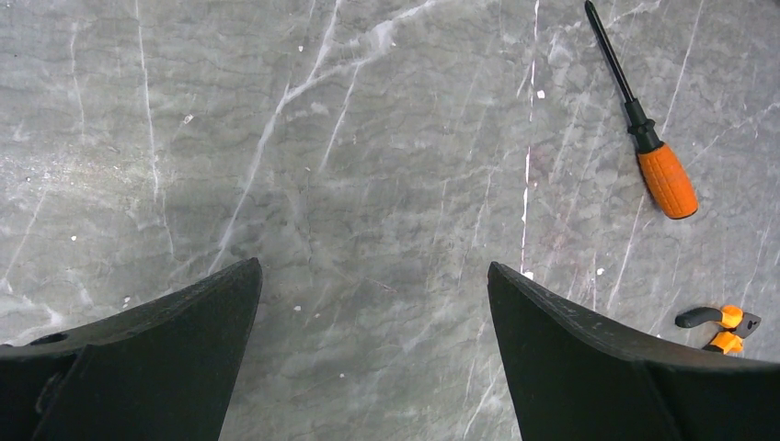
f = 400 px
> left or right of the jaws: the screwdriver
Right.
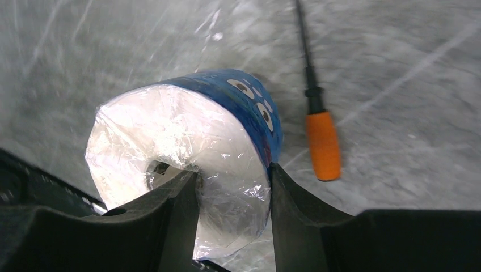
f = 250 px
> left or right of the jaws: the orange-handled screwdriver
Right.
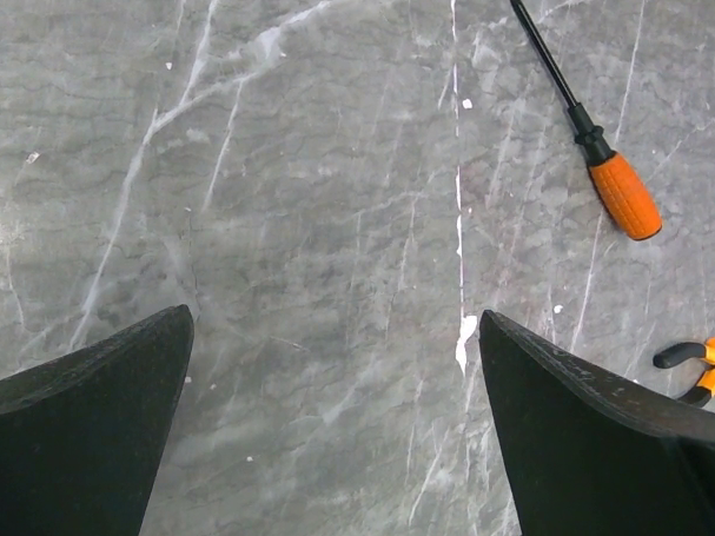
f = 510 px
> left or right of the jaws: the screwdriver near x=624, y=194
Right.
